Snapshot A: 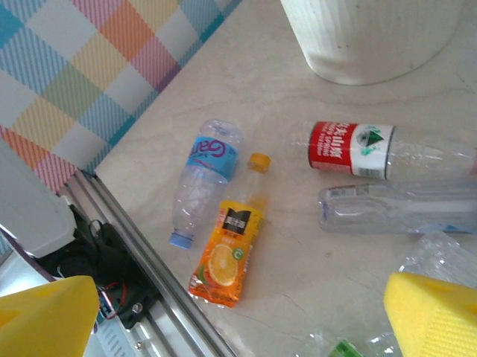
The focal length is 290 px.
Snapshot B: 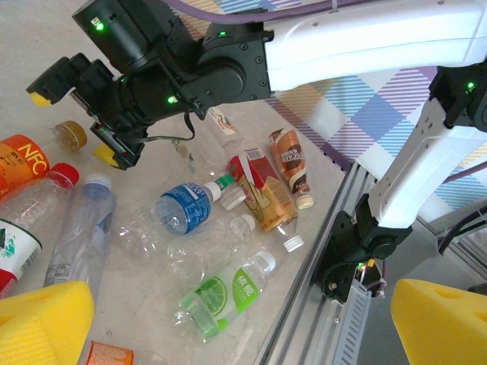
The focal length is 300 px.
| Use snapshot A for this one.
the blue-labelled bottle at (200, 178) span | 0.204 m |
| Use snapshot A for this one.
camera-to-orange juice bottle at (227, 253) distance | 0.351 m |
